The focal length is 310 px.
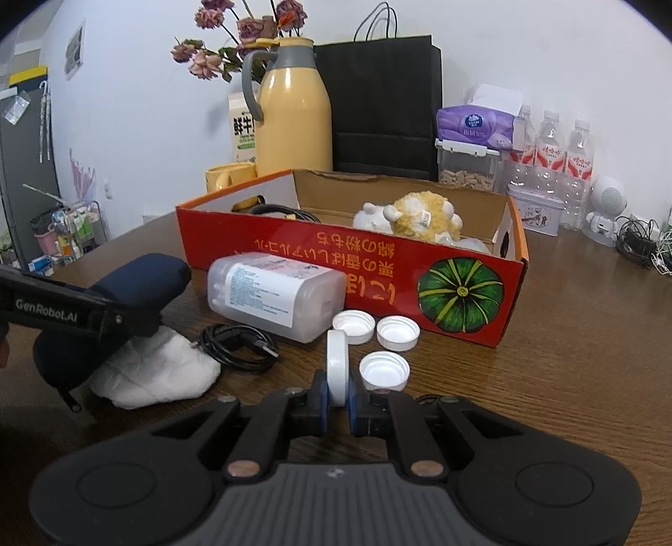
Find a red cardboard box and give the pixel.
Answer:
(357,269)

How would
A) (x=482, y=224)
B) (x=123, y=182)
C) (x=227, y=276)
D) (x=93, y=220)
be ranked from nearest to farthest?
(x=227, y=276) → (x=482, y=224) → (x=123, y=182) → (x=93, y=220)

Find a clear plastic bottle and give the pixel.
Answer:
(273, 294)

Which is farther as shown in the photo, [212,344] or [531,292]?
[531,292]

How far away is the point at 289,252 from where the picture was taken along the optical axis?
9.75 inches

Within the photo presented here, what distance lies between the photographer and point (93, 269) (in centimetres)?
34.8

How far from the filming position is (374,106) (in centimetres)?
49.8

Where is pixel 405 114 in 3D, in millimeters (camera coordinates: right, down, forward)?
(122, -337, 476)

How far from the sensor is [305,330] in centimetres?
19.4

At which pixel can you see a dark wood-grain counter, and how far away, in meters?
[567,336], 0.216 meters

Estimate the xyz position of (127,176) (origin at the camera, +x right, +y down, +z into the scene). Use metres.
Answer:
(-0.971, -0.587, 1.119)

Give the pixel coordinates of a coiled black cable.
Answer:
[235, 347]

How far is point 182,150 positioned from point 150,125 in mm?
244

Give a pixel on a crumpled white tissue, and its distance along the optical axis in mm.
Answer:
(156, 374), 165 mm

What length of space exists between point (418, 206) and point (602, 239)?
1.620 feet

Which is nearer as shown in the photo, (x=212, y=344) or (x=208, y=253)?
(x=212, y=344)

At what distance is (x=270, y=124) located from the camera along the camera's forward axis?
446mm

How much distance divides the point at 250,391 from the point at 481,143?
0.483m

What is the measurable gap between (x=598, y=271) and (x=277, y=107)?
55.0 cm

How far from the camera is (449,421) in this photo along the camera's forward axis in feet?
0.248

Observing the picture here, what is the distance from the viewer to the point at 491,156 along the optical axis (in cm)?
41.8

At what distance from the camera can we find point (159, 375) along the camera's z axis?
0.165 m
